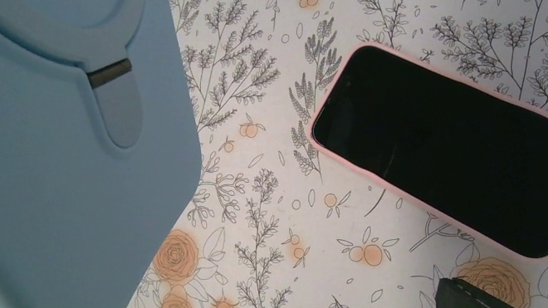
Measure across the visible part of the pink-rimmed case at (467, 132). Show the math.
Real size ≈ 7.6 cm
Edges: (427, 210), (490, 89)
Size in the image = √((490 − 427)² + (210 − 89)²) = 136 px
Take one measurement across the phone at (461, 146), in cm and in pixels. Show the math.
Real size ≈ 7.5 cm
Edges: (431, 212), (488, 89)
Size in the image = √((488 − 431)² + (212 − 89)²) = 136 px
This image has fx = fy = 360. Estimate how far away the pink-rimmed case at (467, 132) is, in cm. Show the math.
Distance from the camera = focal length × real size / size in the image = 360 × 7.6 / 136 = 20.1 cm
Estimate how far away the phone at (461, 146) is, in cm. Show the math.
Distance from the camera = focal length × real size / size in the image = 360 × 7.5 / 136 = 19.9 cm
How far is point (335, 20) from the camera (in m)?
0.24
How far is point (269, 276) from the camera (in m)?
0.24
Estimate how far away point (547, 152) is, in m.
0.18
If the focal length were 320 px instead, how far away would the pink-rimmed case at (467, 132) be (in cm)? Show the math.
Distance from the camera = focal length × real size / size in the image = 320 × 7.6 / 136 = 17.9 cm
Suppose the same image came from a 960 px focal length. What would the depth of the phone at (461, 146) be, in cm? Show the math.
Distance from the camera = focal length × real size / size in the image = 960 × 7.5 / 136 = 52.9 cm
